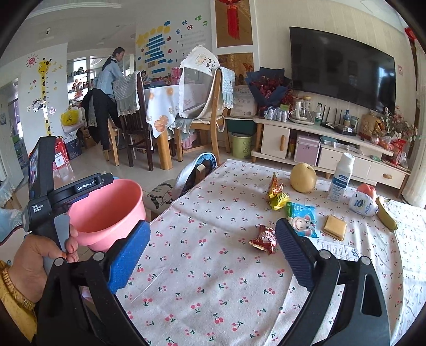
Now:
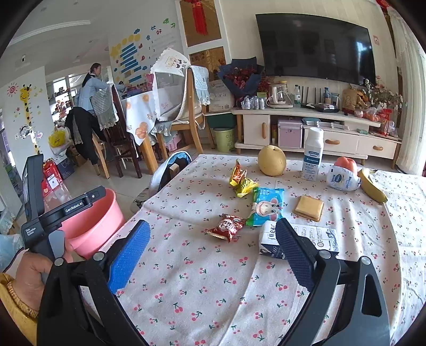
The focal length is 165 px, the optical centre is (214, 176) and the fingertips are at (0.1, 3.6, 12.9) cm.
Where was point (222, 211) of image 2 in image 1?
[258, 221]
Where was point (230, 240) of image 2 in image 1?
[271, 252]
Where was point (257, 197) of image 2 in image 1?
[292, 212]
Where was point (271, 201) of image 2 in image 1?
[305, 218]
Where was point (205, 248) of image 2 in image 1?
[244, 258]
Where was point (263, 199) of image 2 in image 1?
[298, 214]
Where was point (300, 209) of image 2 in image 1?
[328, 228]
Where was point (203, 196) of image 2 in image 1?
[237, 204]
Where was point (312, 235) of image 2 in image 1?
[342, 253]
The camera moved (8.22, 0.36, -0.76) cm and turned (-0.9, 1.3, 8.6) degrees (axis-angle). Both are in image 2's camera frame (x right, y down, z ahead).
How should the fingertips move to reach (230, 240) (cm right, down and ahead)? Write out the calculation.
In image 1: (271, 252)
Lens distortion: too large to triangulate
Depth by eye ≈ 25.6 cm
Right of the camera ≈ 2.6 cm
Down from the camera ≈ 10.6 cm
From the fingertips = (right, down, depth) − fingertips = (2.6, 10.6, 25.6) − (0.1, 3.6, 12.9) = (2.5, 7.0, 12.7) cm
If I closed now, would that point be between the fingertips? no
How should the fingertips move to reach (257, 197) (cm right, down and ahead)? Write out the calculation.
In image 1: (292, 212)
Lens distortion: too large to triangulate
Depth by eye ≈ 33.8 cm
Right of the camera ≈ 9.2 cm
Down from the camera ≈ 4.4 cm
From the fingertips = (right, down, depth) − fingertips = (9.2, 4.4, 33.8) − (0.1, 3.6, 12.9) = (9.1, 0.8, 20.9) cm
If I closed now, would that point be between the fingertips? no
